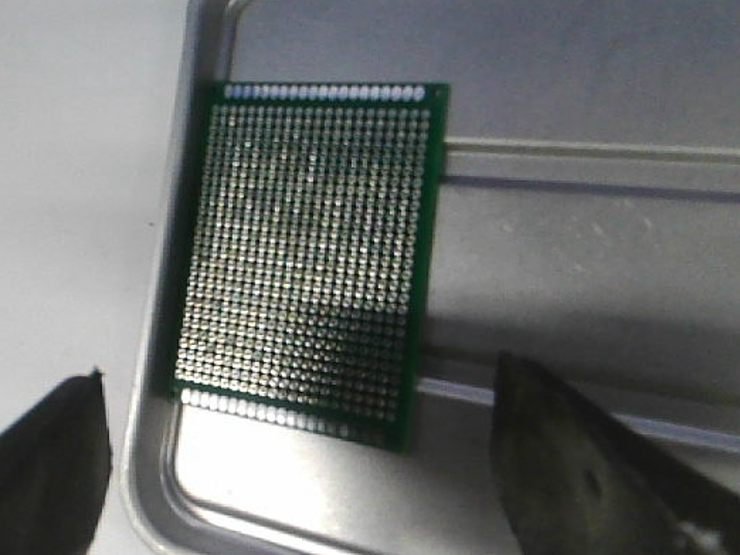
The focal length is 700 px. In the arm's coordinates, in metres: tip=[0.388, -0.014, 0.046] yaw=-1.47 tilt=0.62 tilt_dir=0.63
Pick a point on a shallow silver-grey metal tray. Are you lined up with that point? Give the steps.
Shallow silver-grey metal tray: pixel (581, 34)
Going straight down, the gripper lands at: (364, 401)
Gap right in the picture ~ 0.050 m
Gap up in the picture ~ 0.075 m
Picture right, in the arm's axes = (cos(yaw), sin(yaw)) = (cos(-1.47), sin(-1.47)) = (0.101, -0.995)
Picture up, in the arm's axes = (-sin(yaw), cos(yaw)) = (0.995, 0.101)
Move = gap right * picture right + gap up * picture up = 0.050 * (0.101, -0.995) + 0.075 * (0.995, 0.101) = (0.080, -0.042) m
New position = tip + move = (0.388, -0.014) + (0.080, -0.042) = (0.468, -0.056) m
Distance to move = sqrt(0.080**2 + (-0.042)**2) = 0.090 m
Lined up (within 0.02 m)? 0.090 >= 0.02, so no
